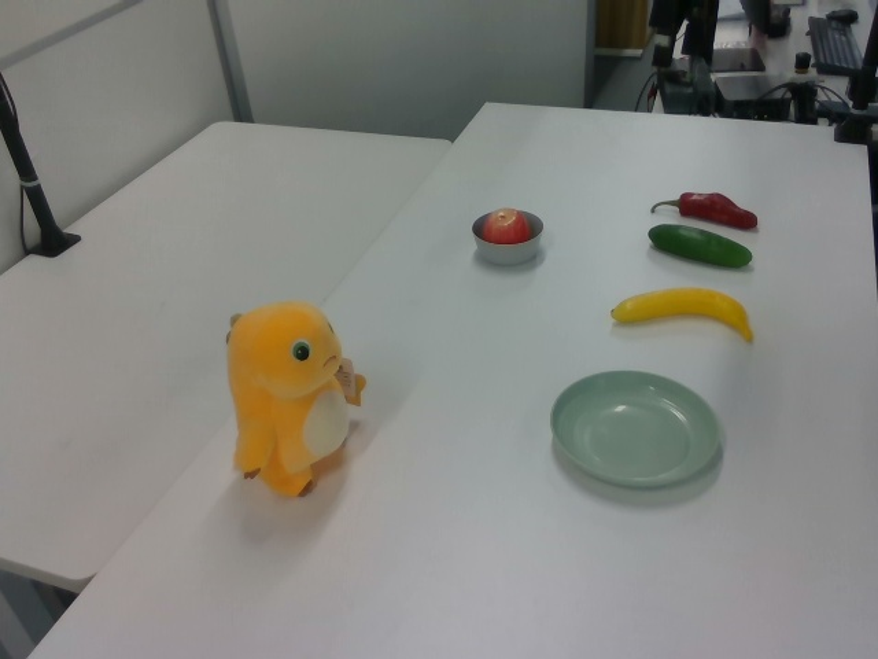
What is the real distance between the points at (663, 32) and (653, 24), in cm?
1.7
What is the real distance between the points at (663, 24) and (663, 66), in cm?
5.6
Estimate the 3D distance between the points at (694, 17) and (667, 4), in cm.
12.0
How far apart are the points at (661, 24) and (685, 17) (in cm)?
3.9
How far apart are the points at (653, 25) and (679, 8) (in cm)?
4.0
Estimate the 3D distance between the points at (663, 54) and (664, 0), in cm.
6.2
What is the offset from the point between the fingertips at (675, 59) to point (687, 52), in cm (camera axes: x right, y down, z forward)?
2.4, -1.9, 3.1
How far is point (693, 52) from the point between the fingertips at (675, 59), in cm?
4.4
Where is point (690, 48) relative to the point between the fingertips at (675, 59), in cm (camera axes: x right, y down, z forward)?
2.7, -2.2, 2.7
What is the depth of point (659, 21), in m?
0.952
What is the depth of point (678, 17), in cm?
96.2
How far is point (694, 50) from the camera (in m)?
1.053
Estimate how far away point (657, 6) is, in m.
0.946
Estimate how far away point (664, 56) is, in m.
0.979
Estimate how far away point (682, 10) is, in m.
0.962
